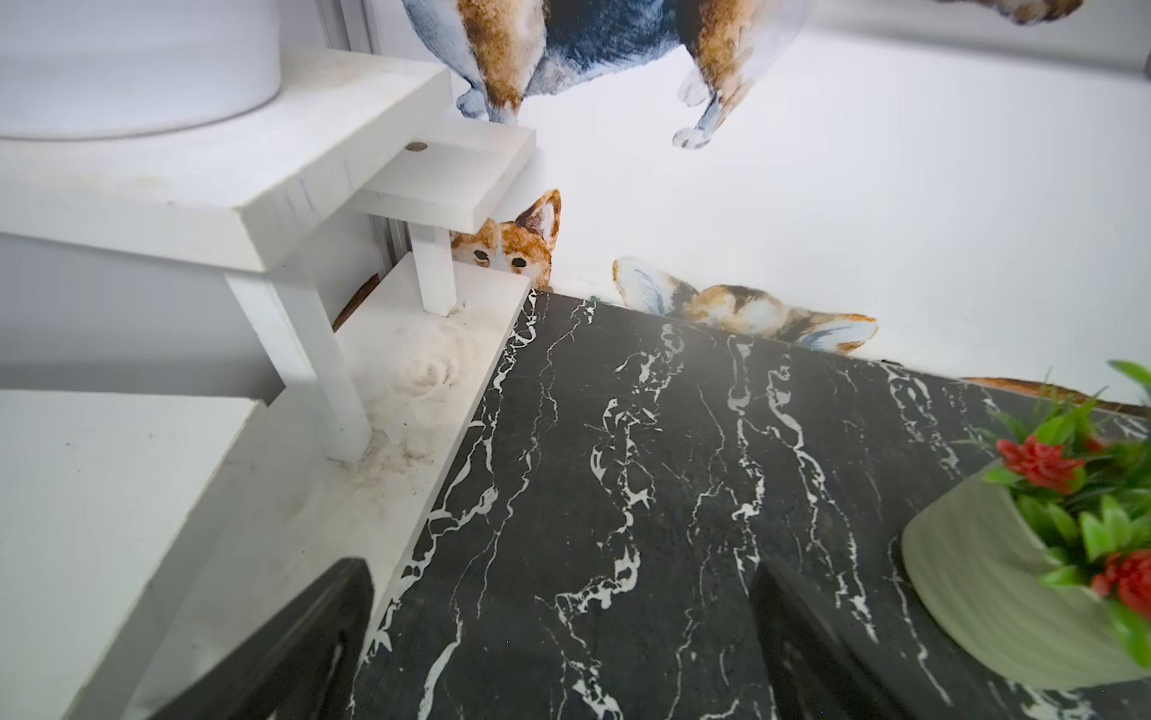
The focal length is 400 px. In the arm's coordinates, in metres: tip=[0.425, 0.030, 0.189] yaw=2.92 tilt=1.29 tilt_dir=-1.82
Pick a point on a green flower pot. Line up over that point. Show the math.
Green flower pot: pixel (1037, 631)
Spot straight below the gripper: (529, 708)
Error right in the picture ≈ 0.258 m
Error up in the picture ≈ 0.024 m
Picture right, in the arm's axes = (cos(yaw), sin(yaw)) = (cos(2.92), sin(2.92)) = (-0.976, 0.220)
Picture up, in the arm's axes = (-sin(yaw), cos(yaw)) = (-0.220, -0.976)
Move = error right * picture right + error up * picture up = 0.258 * (-0.976, 0.220) + 0.024 * (-0.220, -0.976) = (-0.257, 0.033) m
Goal = tip + move = (0.425, 0.030) + (-0.257, 0.033) = (0.168, 0.063) m
Length of the move = sqrt((-0.257)^2 + 0.033^2) = 0.259 m
Lined up before moving (within 0.02 m)? 0.259 >= 0.02, so no
